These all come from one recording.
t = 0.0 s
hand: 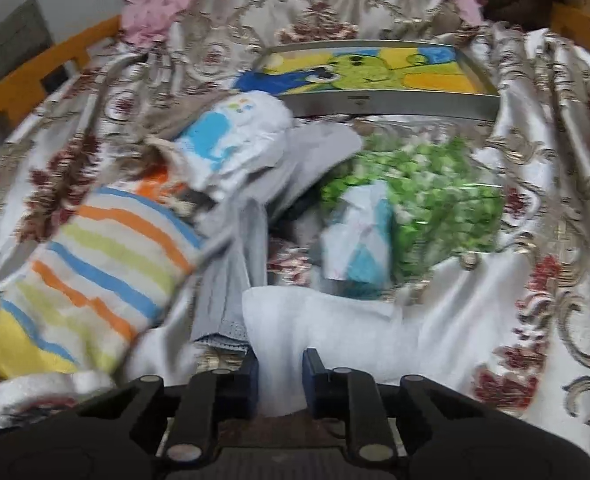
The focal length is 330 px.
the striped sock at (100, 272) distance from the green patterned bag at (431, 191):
23.4 centimeters.
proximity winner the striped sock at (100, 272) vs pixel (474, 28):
The striped sock at (100, 272).
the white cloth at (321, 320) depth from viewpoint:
14.1 centimeters.
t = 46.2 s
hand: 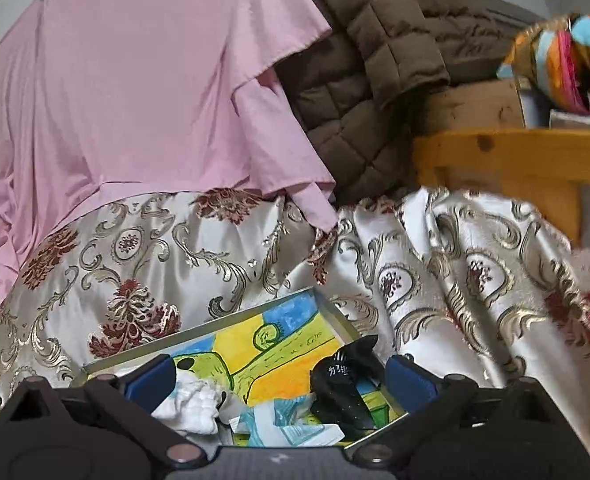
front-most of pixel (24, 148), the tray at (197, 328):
The tray at (197, 328).
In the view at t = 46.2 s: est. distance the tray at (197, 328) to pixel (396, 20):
52.7 centimeters.
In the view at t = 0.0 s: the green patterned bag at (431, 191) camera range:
21.0 centimeters.
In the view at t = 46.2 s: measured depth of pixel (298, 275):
44.4 centimeters.
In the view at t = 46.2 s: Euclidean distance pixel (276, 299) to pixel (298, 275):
5.8 centimeters.
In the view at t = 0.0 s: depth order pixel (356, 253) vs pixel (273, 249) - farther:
Pixel (273, 249).
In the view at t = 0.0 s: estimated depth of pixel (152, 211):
22.7 centimeters.
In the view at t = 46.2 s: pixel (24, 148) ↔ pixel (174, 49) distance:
51.9 centimeters.
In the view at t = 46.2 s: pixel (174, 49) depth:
76.8 centimeters.
